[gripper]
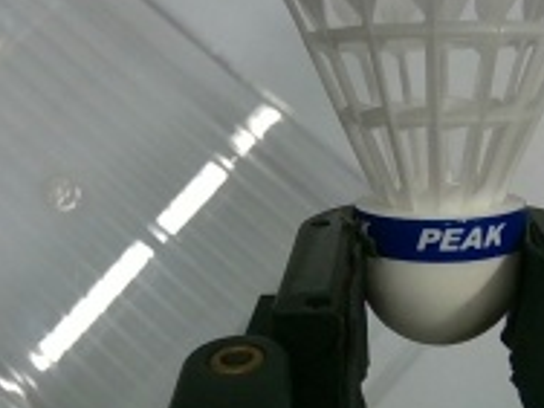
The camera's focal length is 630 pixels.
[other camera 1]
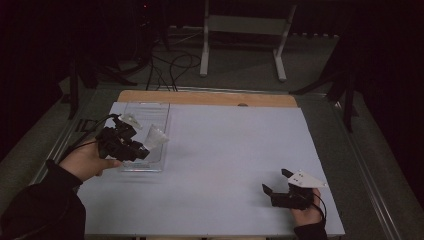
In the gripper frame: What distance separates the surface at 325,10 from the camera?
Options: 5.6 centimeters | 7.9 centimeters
7.9 centimeters

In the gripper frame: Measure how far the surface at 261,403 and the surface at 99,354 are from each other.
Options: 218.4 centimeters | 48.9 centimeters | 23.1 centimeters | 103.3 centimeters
23.1 centimeters

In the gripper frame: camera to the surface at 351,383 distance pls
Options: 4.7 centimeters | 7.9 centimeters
7.9 centimeters

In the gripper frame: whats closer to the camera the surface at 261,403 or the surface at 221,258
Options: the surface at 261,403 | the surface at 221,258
the surface at 261,403

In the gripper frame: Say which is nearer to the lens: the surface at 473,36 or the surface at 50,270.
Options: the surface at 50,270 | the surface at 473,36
the surface at 473,36

